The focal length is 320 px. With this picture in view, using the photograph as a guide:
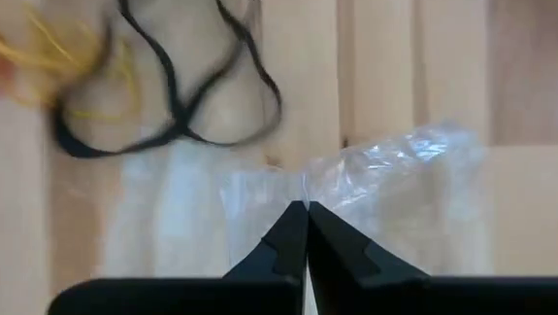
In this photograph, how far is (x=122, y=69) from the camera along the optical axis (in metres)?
0.185

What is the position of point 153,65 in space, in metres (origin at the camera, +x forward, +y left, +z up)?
(0.186, 0.074, 0.054)

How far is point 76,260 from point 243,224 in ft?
0.336

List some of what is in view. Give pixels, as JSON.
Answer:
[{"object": "clear plastic bag", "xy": [404, 180]}]

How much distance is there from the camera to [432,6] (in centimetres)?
18.6

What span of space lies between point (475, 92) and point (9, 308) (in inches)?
12.11

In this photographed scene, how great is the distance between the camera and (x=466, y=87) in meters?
0.186

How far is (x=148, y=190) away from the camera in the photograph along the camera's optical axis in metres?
0.184

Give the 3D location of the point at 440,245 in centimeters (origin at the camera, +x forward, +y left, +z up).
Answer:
(18.5, -9.6, -5.2)

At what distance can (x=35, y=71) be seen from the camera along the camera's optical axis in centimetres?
18.4

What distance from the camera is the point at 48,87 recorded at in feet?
0.606

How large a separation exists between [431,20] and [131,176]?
7.86 inches

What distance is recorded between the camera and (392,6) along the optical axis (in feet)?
0.610

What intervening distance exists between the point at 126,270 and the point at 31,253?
0.059 m

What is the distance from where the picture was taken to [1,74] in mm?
184
